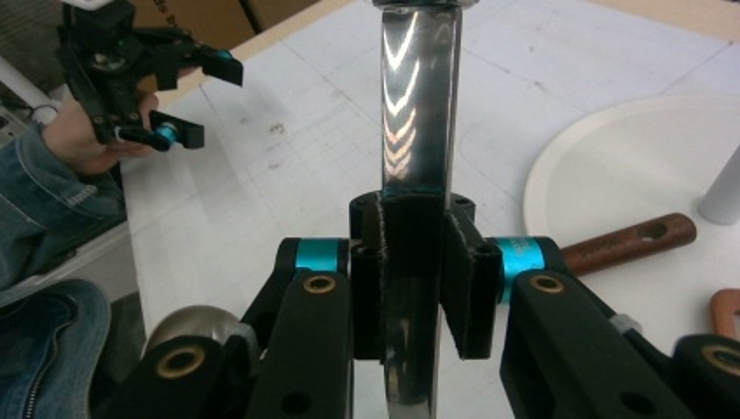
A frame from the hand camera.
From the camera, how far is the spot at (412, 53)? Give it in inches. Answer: 3.1 inches
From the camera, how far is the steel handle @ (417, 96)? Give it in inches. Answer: 3.2 inches
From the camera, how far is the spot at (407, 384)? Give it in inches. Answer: 4.0 inches
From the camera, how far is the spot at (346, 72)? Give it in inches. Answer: 16.6 inches
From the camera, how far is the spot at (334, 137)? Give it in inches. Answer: 14.1 inches
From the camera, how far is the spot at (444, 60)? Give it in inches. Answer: 3.1 inches
